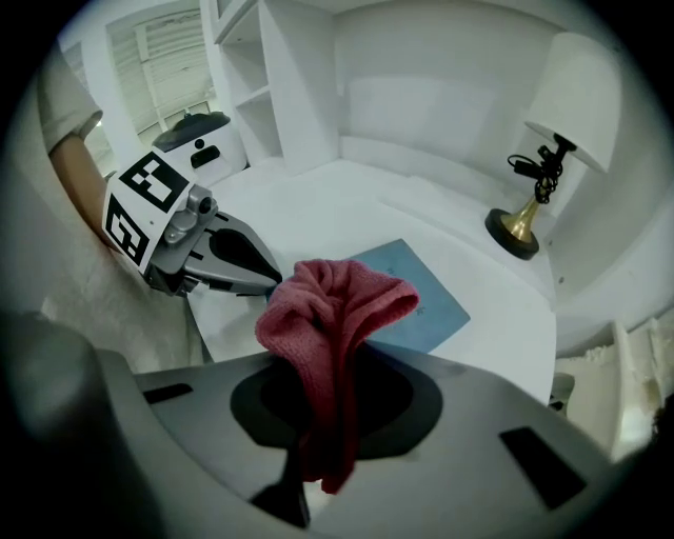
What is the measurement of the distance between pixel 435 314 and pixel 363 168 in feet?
1.521

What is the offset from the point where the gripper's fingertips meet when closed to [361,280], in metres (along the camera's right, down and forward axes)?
(0.022, -0.042, 0.005)

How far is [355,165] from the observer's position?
1.545 ft

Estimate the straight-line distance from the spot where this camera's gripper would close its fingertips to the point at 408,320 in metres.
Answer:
0.101

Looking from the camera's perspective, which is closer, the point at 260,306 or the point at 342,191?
the point at 260,306

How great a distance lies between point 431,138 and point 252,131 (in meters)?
0.621

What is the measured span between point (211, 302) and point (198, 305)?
0.085 ft

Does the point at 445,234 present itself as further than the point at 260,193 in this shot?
No

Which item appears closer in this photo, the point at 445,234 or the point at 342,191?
the point at 445,234

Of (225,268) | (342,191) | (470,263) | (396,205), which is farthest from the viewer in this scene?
(342,191)

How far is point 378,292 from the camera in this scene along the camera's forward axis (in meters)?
0.102

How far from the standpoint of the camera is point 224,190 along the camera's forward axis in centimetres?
43.4

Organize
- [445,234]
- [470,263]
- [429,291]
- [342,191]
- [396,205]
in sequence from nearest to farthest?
[429,291]
[470,263]
[445,234]
[396,205]
[342,191]

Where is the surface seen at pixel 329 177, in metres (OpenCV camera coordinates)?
(-0.033, -0.250, 0.418)

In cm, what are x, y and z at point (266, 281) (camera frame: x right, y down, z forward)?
(-8.4, 1.9, 17.1)

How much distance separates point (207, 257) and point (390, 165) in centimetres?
51.7

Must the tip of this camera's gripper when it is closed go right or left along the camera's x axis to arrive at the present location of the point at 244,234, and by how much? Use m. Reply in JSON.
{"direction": "left", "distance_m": 0.112}

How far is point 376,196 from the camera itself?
0.344m

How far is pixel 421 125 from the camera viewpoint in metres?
0.328

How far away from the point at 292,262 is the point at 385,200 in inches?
9.14

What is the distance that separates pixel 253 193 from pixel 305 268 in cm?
40.7

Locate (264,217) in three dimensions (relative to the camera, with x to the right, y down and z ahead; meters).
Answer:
(-0.162, -0.102, 0.313)

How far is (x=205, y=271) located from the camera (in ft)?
0.406

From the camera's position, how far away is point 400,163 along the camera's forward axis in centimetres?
41.2

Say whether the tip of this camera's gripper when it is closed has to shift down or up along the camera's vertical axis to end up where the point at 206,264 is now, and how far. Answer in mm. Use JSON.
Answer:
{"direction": "up", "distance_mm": 53}

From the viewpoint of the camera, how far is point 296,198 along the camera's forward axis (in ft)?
1.156

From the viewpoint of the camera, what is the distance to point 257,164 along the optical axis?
55.3 centimetres
